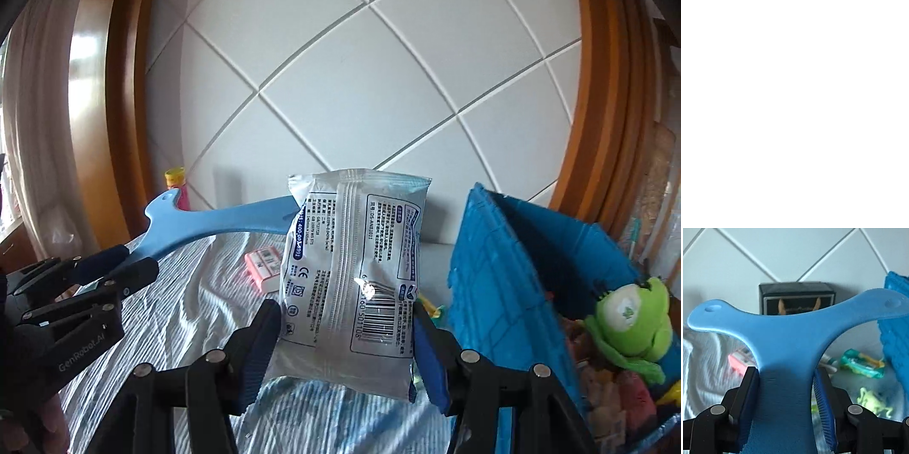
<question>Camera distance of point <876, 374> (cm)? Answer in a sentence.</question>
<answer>Point <876, 374> sits about 54.1 cm away.</answer>
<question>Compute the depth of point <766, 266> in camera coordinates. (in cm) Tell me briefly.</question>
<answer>Maybe 69.9 cm.</answer>
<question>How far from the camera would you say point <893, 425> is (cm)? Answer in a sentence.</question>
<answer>It's 7.0 cm away.</answer>
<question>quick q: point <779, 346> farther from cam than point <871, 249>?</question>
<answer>No.</answer>
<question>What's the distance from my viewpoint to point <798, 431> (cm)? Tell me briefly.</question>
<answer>9.2 cm from the camera.</answer>
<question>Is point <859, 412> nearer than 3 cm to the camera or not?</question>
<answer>No.</answer>
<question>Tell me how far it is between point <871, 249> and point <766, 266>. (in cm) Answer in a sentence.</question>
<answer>That's roughly 46.9 cm.</answer>
